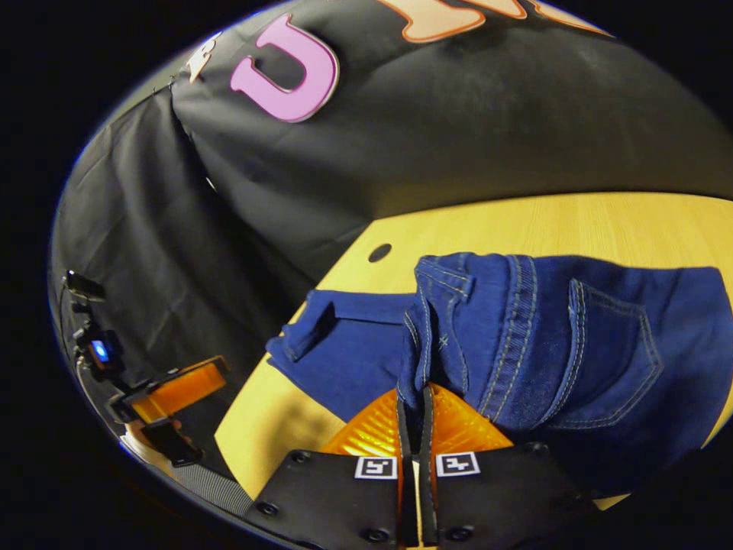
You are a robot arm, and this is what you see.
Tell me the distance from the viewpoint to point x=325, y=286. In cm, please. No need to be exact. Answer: 50
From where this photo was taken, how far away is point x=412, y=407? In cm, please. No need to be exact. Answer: 10
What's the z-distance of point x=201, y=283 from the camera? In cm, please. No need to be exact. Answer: 69
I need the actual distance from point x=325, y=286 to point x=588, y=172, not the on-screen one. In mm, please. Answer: 528
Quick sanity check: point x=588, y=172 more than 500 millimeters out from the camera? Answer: No.
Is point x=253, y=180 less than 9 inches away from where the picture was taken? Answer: No.
